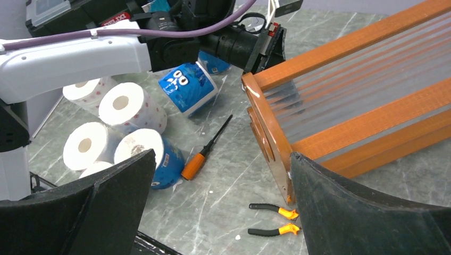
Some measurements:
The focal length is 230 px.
Which is closer to your fingertips, the bare white roll at (x=130, y=111) or the pliers? -> The nearer one: the pliers.
